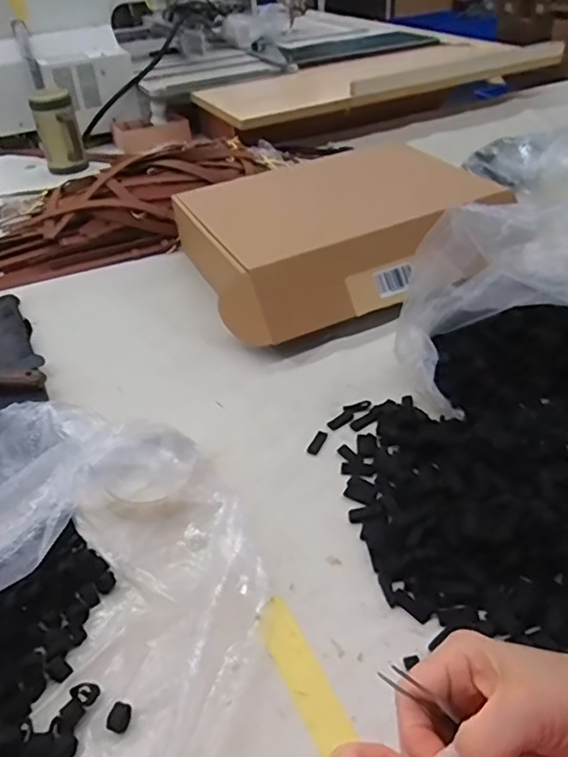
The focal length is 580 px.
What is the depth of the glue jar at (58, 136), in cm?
120.5
